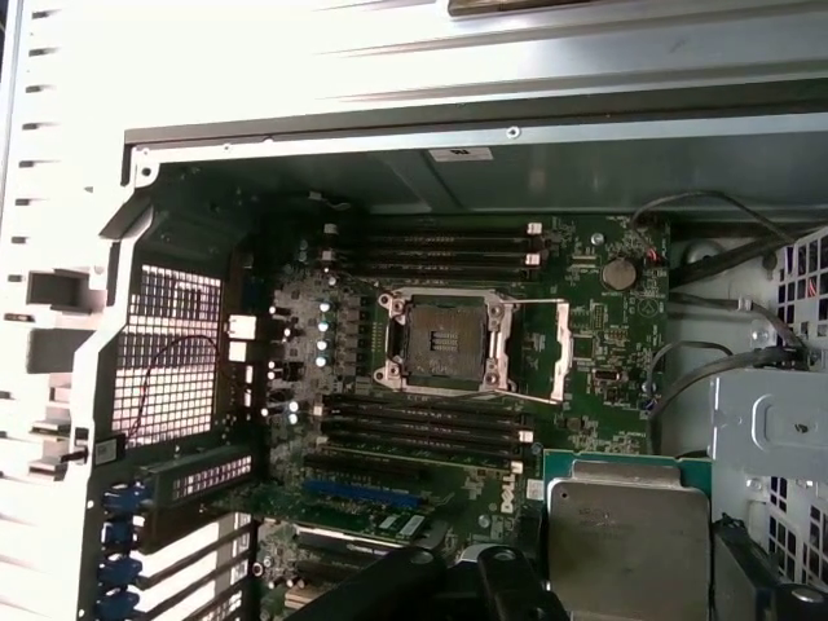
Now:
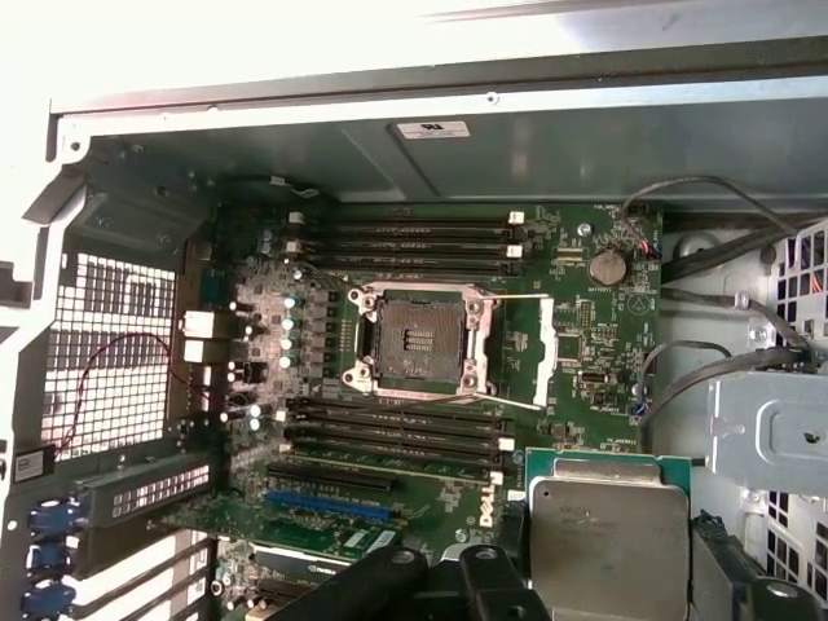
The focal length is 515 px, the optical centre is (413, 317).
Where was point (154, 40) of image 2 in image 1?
[199, 66]
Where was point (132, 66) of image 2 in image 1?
[180, 91]
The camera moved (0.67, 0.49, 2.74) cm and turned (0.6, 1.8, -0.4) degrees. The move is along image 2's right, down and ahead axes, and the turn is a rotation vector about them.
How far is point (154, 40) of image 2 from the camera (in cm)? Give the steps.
Same point in image 1: (199, 66)
Lens distortion: small
Corrected for the turn = (199, 66) rotated by (-0.6, -1.8, 0.4) degrees = (183, 68)
Shift in x = 183 - 154 = 29 px
Pixels from centre = 183 - 413 = -230 px
Depth = (focal length * move right - pixels from centre * move ahead) / shift = (515 * 0.67 - (-230) * 2.74) / 29 = (345.05 - (-630.2)) / 29 = 975.25 / 29 = 33.6 cm
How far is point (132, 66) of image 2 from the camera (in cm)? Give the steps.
Same point in image 1: (180, 91)
Lens distortion: small
Corrected for the turn = (180, 91) rotated by (-0.6, -1.8, 0.4) degrees = (163, 92)
Shift in x = 163 - 132 = 31 px
Pixels from centre = 163 - 413 = -250 px
Depth = (focal length * move right - pixels from centre * move ahead) / shift = (515 * 0.67 - (-250) * 2.74) / 31 = (345.05 - (-685)) / 31 = 1030.05 / 31 = 33.2 cm
